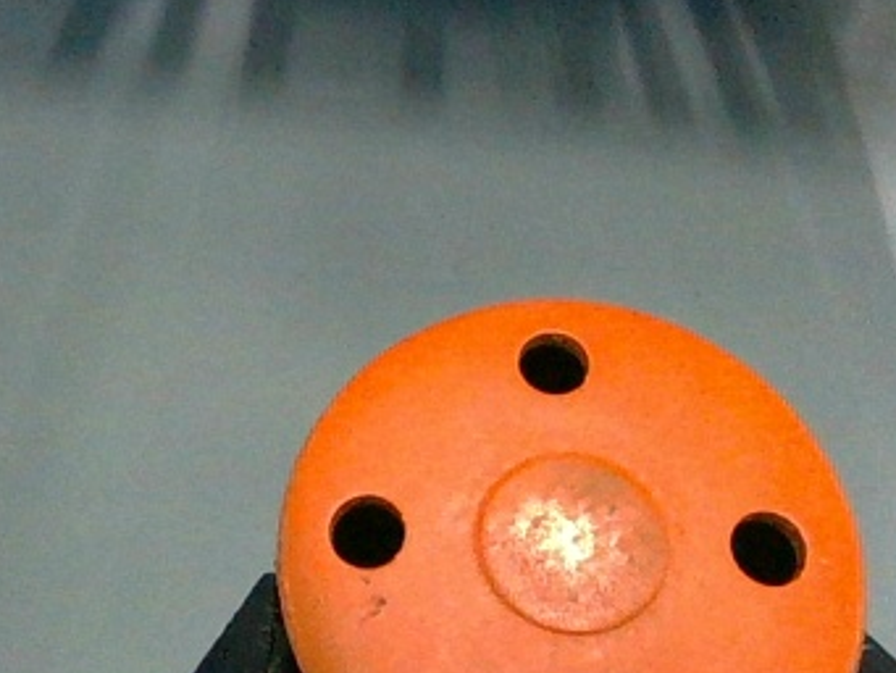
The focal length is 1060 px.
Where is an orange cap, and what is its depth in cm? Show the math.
Pixel: (568, 566)
Edge pixels: (279, 579), (860, 579)
Apparent span = 860 - 279 = 581 px
Actual span ≈ 4.2 cm
Distance from the camera = focal length × actual span / apparent span = 1060 × 4.2 / 581 = 7.7 cm
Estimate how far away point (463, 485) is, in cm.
7.7
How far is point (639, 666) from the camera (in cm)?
7.2
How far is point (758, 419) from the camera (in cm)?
8.0
